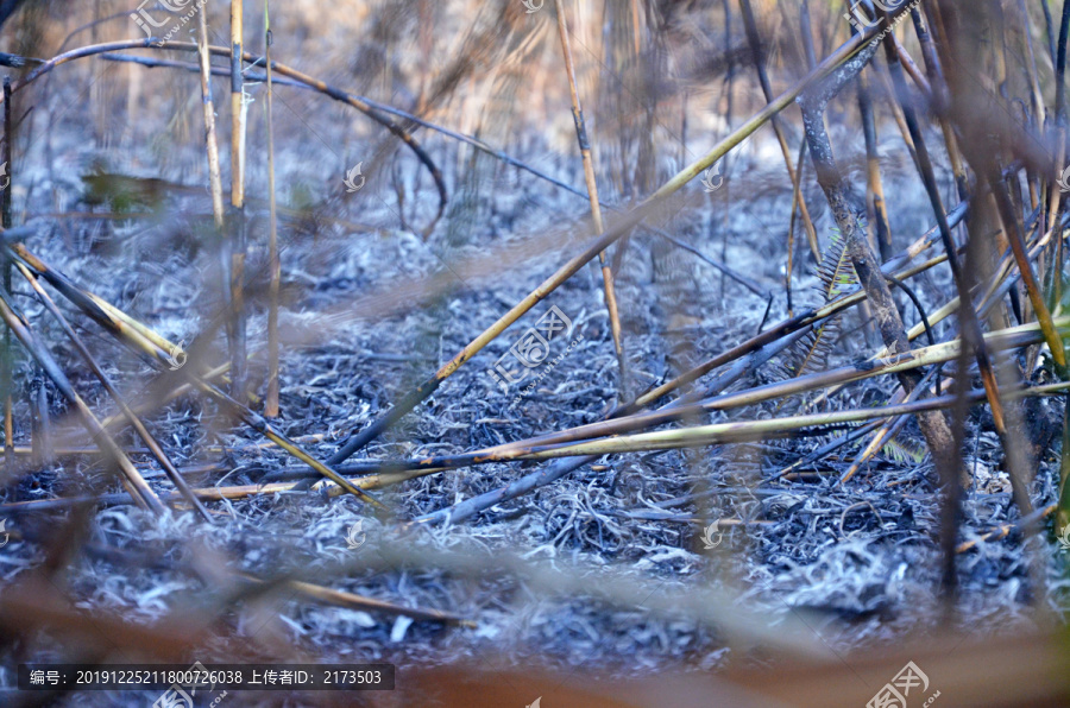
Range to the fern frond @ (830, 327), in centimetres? 114.0 cm
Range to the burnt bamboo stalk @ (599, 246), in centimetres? 88.7 cm
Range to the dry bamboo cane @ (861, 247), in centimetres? 93.4 cm
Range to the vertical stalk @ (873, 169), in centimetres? 112.5 cm
